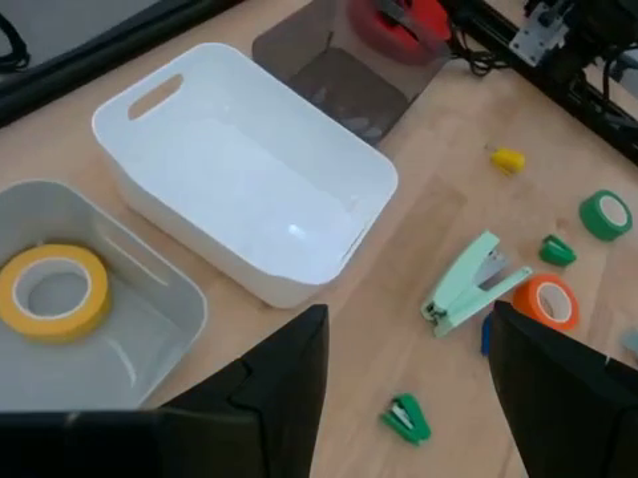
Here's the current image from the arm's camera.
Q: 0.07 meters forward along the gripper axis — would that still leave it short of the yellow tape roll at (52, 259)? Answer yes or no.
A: Yes.
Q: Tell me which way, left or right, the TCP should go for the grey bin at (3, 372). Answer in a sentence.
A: From the hand's current position, the grey bin at (3, 372) is to the left.
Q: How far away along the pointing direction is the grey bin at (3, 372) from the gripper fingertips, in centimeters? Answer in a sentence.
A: Measured along the approach axis, the fingertips are short of the grey bin at (3, 372) by 12.5 centimeters.
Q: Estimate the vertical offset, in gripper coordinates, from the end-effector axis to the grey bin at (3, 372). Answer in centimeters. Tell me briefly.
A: The gripper should go 11.1 centimeters down.
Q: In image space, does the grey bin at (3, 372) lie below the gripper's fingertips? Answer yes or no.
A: Yes.
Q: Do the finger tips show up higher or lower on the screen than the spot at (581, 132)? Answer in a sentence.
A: In the image, the finger tips appear lower than the spot at (581, 132).
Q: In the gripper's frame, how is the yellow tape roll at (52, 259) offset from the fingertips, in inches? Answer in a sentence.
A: You'd move 8.5 inches to the left, 2.0 inches down and 6.4 inches forward.
